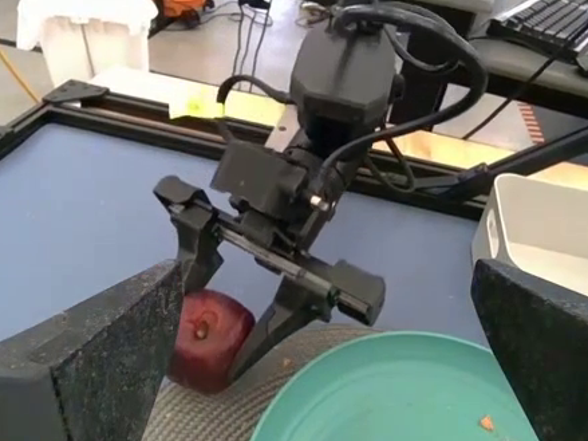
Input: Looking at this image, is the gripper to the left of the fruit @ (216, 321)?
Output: no
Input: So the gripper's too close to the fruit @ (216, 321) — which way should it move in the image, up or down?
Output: up
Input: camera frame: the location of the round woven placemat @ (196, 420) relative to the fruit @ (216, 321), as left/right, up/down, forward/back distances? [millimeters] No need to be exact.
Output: left by 17 mm, down by 72 mm, forward by 17 mm
